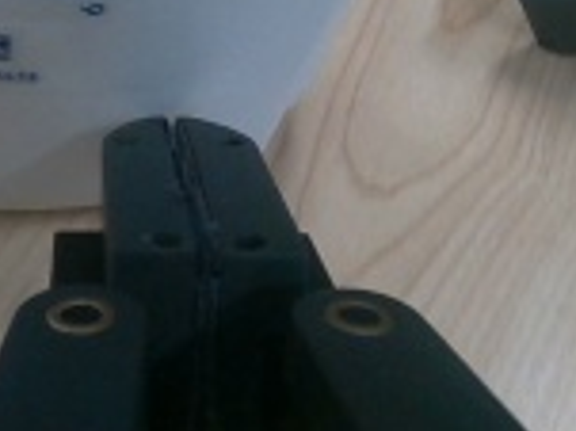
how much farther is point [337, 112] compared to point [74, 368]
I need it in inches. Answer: I'd say 3 in.
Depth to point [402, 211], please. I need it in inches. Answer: Roughly 6 in from the viewpoint.
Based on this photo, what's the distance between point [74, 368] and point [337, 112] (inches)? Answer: 4 in
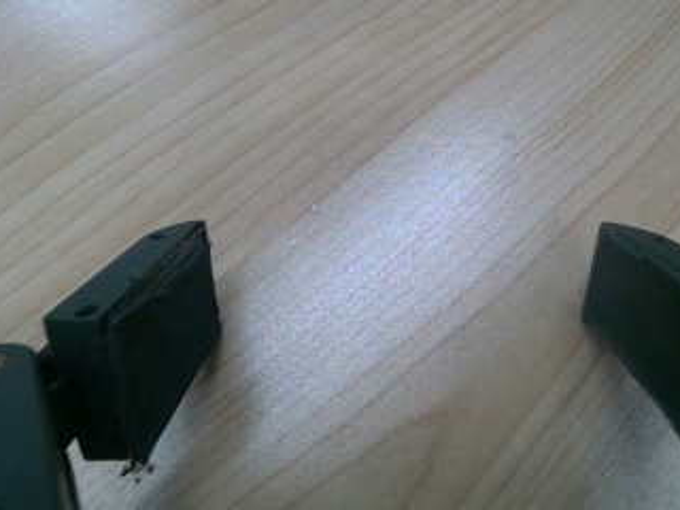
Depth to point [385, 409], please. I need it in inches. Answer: Roughly 4 in from the viewpoint.
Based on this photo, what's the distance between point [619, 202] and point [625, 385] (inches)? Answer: 2 in
